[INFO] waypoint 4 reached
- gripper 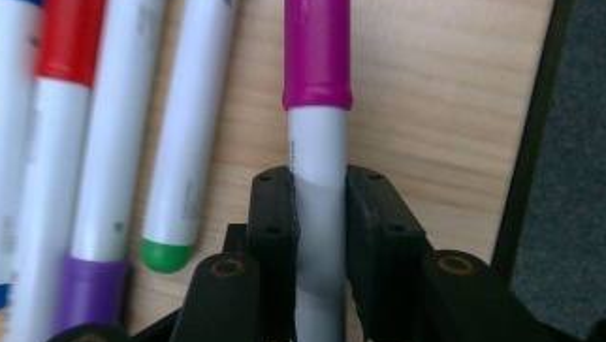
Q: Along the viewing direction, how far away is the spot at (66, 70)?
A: around 109 mm
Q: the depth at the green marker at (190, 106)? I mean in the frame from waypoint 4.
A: around 113 mm
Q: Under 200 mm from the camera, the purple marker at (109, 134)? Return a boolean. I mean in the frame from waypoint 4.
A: true
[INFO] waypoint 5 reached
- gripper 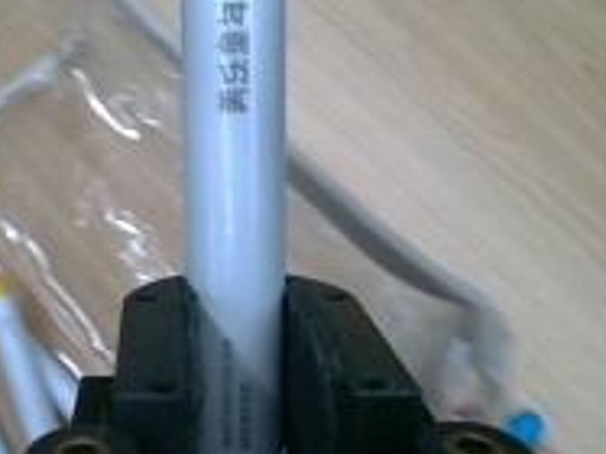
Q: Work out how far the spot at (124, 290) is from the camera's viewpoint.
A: around 338 mm
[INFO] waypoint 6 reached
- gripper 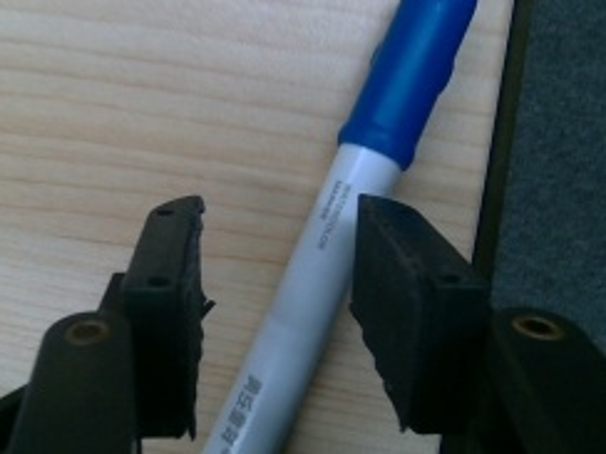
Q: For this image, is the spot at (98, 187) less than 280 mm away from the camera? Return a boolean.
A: true
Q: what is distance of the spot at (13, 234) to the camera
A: around 123 mm
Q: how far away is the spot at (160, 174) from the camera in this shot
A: around 128 mm
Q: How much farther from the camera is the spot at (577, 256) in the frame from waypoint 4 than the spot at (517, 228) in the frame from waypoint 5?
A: 403 mm
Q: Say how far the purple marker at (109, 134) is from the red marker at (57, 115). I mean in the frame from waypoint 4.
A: around 15 mm
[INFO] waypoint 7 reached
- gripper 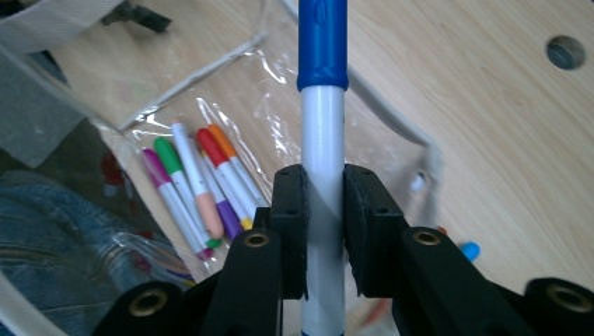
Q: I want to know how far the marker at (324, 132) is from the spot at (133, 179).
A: around 289 mm
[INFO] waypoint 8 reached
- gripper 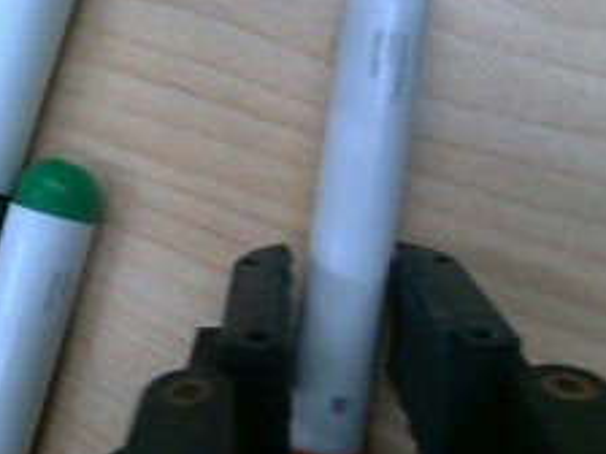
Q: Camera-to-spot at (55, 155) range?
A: around 117 mm
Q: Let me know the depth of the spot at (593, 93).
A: around 110 mm
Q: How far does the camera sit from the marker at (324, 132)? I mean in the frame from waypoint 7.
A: around 115 mm
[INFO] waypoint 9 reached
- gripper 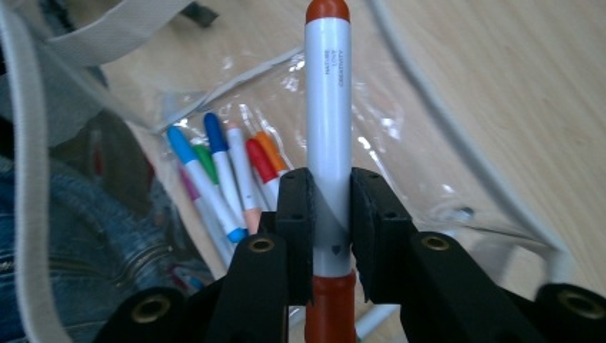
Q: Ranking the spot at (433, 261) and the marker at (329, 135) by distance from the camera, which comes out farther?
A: the marker at (329, 135)
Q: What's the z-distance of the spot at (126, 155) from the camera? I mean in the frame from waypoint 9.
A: around 348 mm
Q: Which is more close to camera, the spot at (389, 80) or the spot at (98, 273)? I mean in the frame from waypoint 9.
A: the spot at (98, 273)
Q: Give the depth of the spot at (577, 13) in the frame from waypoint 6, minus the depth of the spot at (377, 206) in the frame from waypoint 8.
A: 752 mm
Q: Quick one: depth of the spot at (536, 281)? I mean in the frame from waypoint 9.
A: around 321 mm
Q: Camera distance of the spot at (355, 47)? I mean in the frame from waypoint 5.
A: around 404 mm
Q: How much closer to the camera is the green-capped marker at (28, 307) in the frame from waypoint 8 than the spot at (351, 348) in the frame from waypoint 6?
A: 31 mm
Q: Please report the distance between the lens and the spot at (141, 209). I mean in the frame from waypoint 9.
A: around 349 mm
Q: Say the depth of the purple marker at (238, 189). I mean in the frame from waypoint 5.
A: around 107 mm
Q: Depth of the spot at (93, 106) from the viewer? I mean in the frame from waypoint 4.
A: around 113 mm
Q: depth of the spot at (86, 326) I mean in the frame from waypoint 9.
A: around 252 mm
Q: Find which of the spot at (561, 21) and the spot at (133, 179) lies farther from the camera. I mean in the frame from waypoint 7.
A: the spot at (561, 21)
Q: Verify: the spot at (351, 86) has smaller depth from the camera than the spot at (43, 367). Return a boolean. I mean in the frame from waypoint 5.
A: false
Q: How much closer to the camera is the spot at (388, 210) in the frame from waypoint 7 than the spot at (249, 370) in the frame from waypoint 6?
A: 42 mm
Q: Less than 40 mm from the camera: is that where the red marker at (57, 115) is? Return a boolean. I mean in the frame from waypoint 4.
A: false
